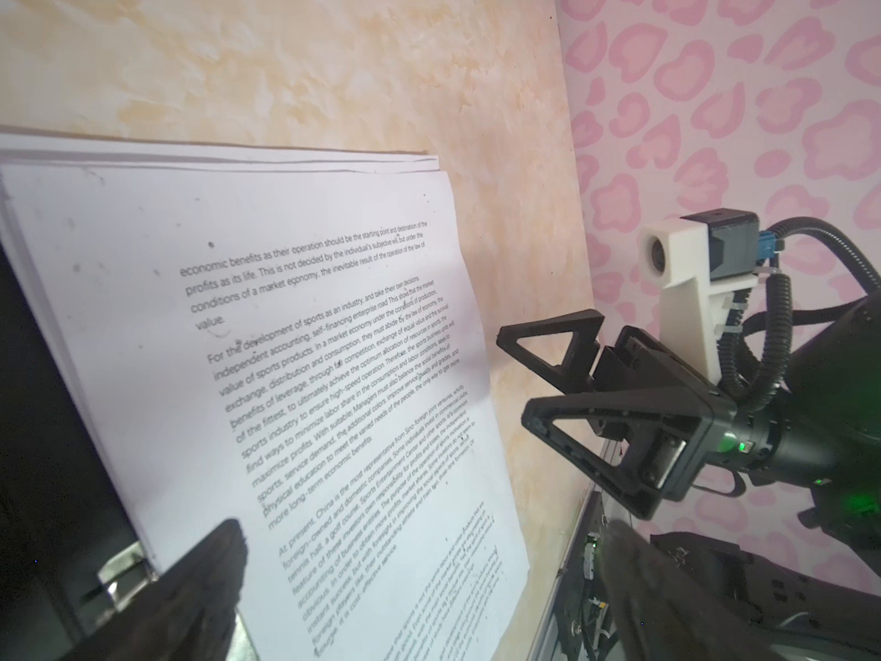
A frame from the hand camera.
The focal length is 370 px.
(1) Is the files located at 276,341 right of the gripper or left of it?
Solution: The files located at 276,341? left.
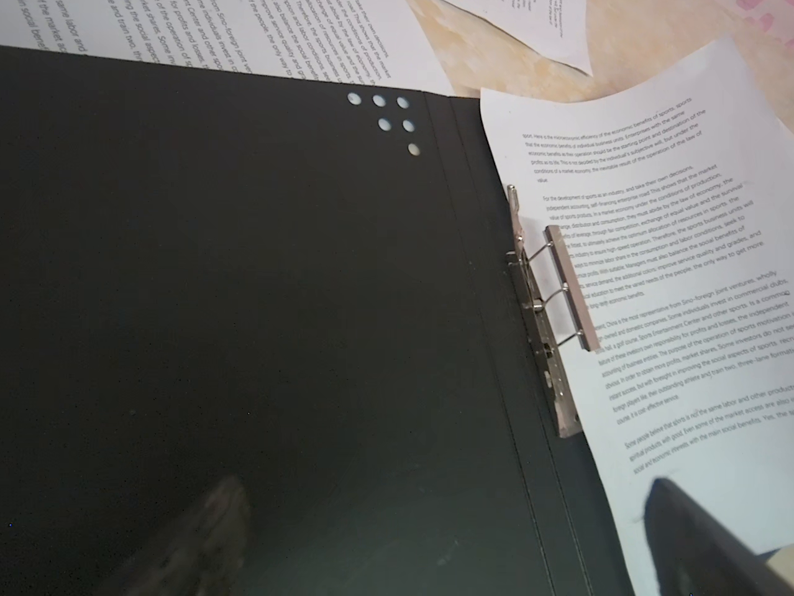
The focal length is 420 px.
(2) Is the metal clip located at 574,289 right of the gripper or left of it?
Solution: The metal clip located at 574,289? right.
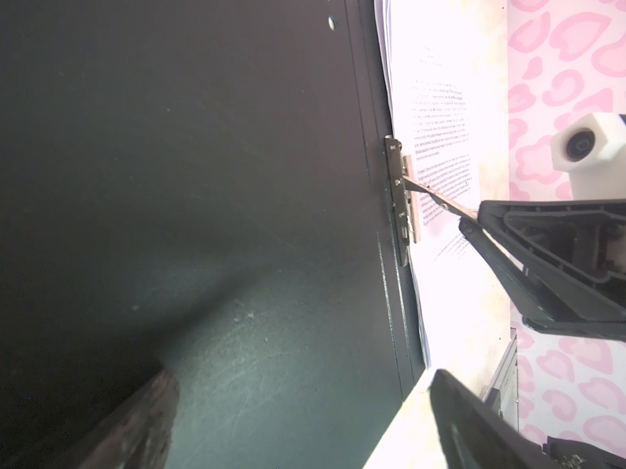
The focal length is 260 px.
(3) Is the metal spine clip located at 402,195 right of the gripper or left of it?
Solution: The metal spine clip located at 402,195? right.
